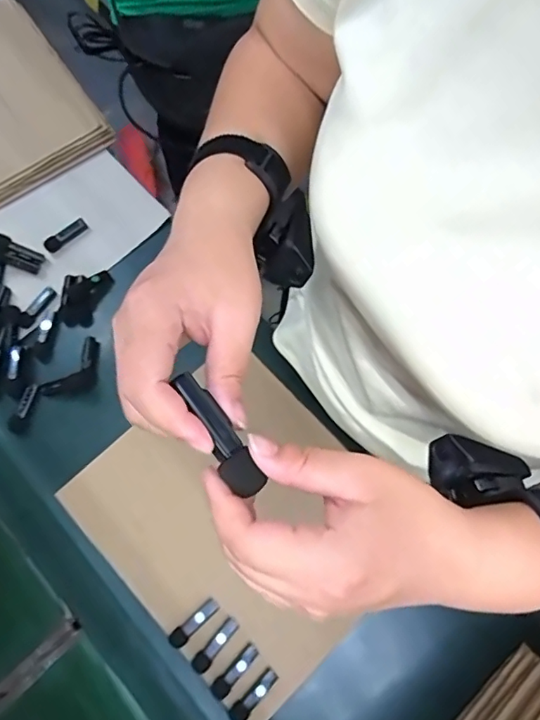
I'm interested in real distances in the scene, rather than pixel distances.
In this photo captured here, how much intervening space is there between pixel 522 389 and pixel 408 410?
0.14 m

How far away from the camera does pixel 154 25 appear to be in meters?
0.66

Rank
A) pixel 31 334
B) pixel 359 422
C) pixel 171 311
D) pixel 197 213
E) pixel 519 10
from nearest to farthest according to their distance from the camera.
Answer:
pixel 519 10 < pixel 171 311 < pixel 197 213 < pixel 359 422 < pixel 31 334

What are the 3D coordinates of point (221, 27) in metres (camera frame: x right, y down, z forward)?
(-0.063, -0.427, 0.667)

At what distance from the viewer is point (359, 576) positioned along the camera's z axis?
21.3 centimetres

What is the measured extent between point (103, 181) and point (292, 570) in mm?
674

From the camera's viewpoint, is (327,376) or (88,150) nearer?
(327,376)

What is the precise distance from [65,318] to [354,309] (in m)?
0.49

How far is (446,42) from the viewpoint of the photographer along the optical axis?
0.21 metres

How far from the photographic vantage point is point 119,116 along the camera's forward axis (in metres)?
1.64

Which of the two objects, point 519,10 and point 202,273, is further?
point 202,273

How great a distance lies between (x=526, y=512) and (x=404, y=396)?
0.11 meters

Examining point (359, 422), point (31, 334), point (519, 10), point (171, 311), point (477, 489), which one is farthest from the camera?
point (31, 334)

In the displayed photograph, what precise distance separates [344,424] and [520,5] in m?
0.35

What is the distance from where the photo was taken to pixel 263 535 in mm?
220

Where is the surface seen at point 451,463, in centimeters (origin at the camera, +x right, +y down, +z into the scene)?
(10.9, 6.2, 31.3)

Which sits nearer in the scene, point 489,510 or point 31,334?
point 489,510

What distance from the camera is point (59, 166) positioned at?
756mm

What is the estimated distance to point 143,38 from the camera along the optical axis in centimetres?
66.1

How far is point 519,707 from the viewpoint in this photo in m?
0.52

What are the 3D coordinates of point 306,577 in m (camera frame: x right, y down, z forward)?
(0.015, 0.088, 0.211)

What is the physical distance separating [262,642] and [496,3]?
2.004ft

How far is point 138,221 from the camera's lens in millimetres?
729
